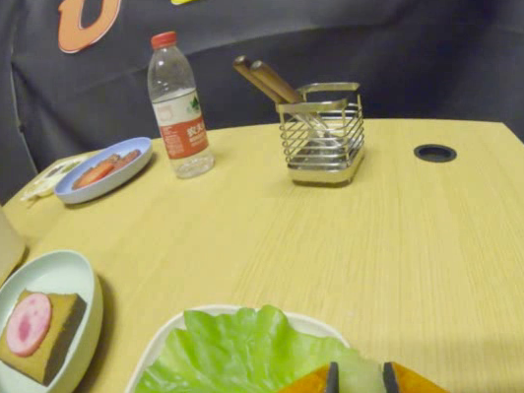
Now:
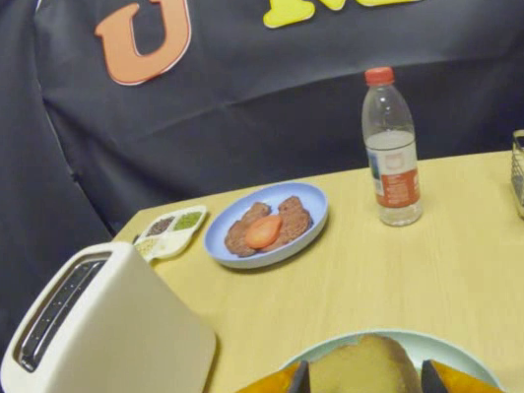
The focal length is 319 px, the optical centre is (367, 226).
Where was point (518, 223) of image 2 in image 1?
[286, 184]
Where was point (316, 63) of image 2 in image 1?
[202, 33]
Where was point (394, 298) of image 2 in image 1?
[119, 239]
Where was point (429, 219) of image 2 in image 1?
[211, 174]
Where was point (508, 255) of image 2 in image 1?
[232, 215]
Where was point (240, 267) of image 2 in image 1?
[70, 205]
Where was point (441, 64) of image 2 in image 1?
[315, 32]
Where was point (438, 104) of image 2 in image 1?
[307, 72]
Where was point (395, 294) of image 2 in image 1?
[122, 236]
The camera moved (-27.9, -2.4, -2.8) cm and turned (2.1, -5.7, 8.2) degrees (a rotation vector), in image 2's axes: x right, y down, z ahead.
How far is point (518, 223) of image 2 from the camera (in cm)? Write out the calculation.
Match in image 1: (286, 184)
Lens distortion: too large to triangulate
Depth by eye ~ 40.2 cm
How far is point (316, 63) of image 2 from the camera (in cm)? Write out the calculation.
Match in image 1: (202, 33)
Lens distortion: too large to triangulate
Depth by eye ~ 60.3 cm
